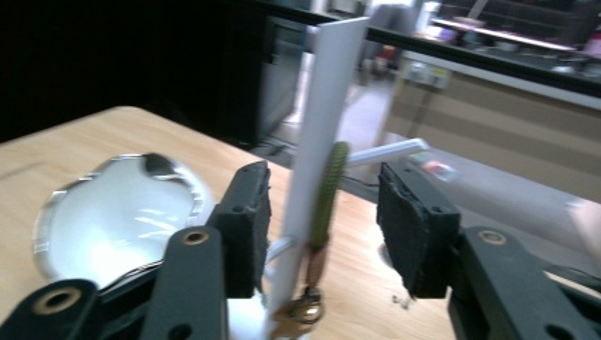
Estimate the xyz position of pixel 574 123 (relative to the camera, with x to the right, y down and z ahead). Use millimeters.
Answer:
(1030, -171, 1145)

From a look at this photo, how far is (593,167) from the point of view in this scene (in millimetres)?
1189

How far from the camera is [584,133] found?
114.7 centimetres

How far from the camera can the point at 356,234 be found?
0.397 m

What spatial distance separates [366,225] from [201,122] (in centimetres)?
124.2

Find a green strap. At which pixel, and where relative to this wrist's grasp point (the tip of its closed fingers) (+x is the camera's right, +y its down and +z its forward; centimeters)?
(328, 190), offset (0.6, 0.5, 5.3)

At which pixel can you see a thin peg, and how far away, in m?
(386,152), 0.146 m

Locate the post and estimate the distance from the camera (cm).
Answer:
(322, 106), 14.6 cm

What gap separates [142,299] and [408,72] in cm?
139.2

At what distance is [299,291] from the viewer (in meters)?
0.222

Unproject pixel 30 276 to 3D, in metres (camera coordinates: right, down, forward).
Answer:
(-0.248, 0.099, 0.282)

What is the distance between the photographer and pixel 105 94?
3.977 ft

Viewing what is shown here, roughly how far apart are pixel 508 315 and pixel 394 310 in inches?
11.79

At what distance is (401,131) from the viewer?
4.707ft

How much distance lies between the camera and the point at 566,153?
3.944 feet

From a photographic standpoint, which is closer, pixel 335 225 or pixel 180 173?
pixel 180 173

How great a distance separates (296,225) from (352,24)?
0.112 m

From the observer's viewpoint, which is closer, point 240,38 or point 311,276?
point 311,276

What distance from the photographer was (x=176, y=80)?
1414 millimetres

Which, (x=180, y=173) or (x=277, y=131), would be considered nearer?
(x=180, y=173)
